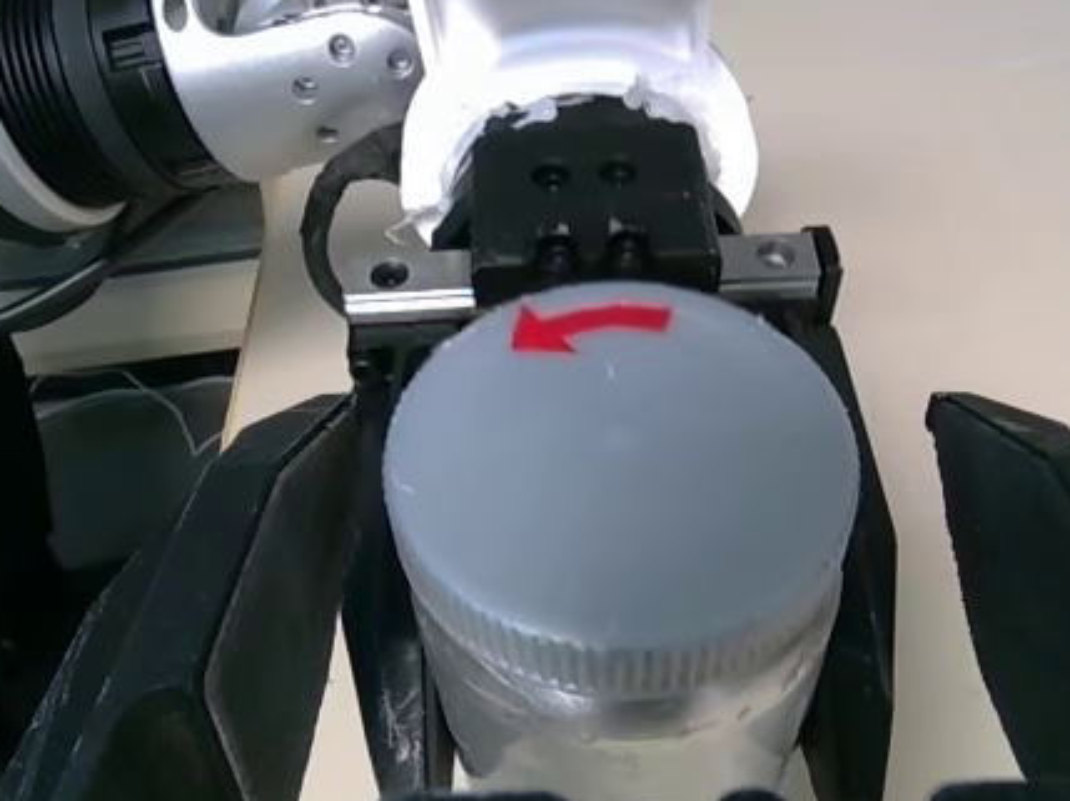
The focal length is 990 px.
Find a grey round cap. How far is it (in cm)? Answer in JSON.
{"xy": [622, 465], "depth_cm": 10.4}
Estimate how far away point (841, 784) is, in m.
0.131
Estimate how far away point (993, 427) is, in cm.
10.7
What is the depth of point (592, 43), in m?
0.182
